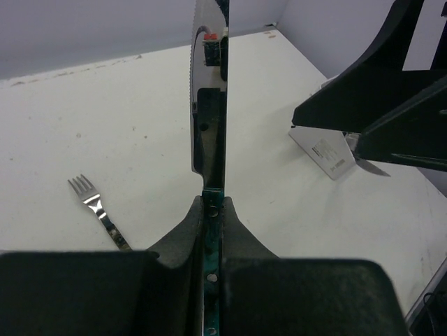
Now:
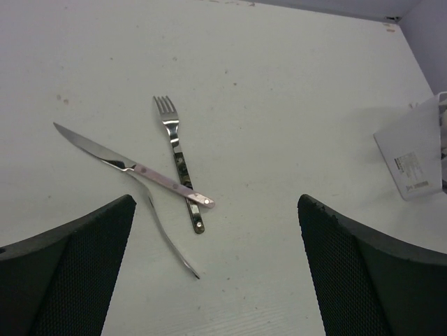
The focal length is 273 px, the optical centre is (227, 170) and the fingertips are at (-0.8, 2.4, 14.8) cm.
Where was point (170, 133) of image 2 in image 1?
[95, 210]
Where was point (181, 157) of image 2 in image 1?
[113, 228]
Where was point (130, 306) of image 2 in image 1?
out of view
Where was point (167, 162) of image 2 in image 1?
[102, 238]
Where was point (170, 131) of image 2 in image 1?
[94, 208]
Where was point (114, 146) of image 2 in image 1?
[42, 246]
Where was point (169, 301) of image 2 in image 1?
out of view
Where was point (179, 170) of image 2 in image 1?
[116, 242]
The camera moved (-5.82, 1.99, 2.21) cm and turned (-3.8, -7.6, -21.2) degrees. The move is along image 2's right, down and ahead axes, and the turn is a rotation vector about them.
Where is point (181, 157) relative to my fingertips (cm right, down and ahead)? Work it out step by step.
In image 1: (113, 228)
Lens distortion: small
Without the rotation = (113, 228) rotated by (3.8, 7.6, 21.2) degrees = (144, 171)
Parallax in x = 144 - 181 = -37 px
Pixels from centre = 144 - 227 = -83 px
Depth = (focal length * move right - pixels from centre * move ahead) / parallax = (273 * (-5.82) - (-83) * 2.21) / (-37) = (-1588.86 - (-183.43)) / (-37) = -1405.43 / (-37) = 38.0 cm
Right of the camera = (x - centre x) * depth / focal length = (181 - 227) * 38.0 / 273 = -6.4 cm
Down from the camera = (y - centre y) * depth / focal length = (157 - 170) * 38.0 / 273 = -1.8 cm
Offset = (right, down, depth) - fingertips = (-6.4, -1.8, 38.0) - (-0.8, 2.4, 14.8) = (-5.6, -4.2, 23.2) cm
Between the fingers? no
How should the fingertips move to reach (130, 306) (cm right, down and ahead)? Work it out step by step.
In image 1: out of view, so can't triangulate
Depth by eye: about 30.8 cm
Right of the camera: about -11.2 cm
Down from the camera: about 15.5 cm
Offset = (right, down, depth) - fingertips = (-11.2, 15.5, 30.8) - (-0.8, 2.4, 14.8) = (-10.4, 13.1, 16.0) cm
Between the fingers? no
